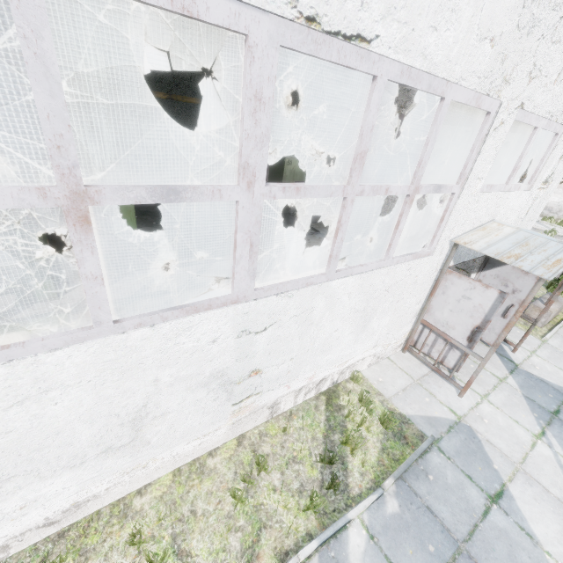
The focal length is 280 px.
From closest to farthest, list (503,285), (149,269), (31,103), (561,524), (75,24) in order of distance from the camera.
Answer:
(561,524), (503,285), (149,269), (31,103), (75,24)

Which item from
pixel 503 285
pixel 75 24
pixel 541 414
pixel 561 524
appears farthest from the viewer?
pixel 75 24

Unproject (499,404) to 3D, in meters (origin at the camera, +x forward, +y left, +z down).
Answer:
(5.96, -4.61, 2.60)

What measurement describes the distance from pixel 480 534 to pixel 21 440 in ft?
18.7

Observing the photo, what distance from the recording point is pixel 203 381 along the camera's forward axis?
3.49 meters

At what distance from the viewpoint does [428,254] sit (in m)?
5.33

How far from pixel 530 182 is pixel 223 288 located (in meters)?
7.94

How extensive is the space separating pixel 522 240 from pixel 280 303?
500 centimetres

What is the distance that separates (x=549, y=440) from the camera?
5.37 m

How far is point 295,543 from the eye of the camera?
3.56 meters

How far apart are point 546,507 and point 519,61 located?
6559mm

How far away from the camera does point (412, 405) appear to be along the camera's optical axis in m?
5.62

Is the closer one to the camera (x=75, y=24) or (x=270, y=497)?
(x=270, y=497)

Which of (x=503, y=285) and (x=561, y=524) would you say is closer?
(x=561, y=524)

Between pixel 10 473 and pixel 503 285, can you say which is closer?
pixel 10 473

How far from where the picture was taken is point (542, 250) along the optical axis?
198 inches

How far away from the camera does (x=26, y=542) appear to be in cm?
318

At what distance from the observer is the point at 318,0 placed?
210 cm

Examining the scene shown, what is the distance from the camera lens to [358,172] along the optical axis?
10.7 ft

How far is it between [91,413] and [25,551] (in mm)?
2050

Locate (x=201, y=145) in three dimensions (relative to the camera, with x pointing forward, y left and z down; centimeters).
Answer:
(1133, 324, -547)

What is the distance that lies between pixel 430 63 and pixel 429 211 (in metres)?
8.14

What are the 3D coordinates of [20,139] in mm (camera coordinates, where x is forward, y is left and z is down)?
(6156, 5704, -3107)
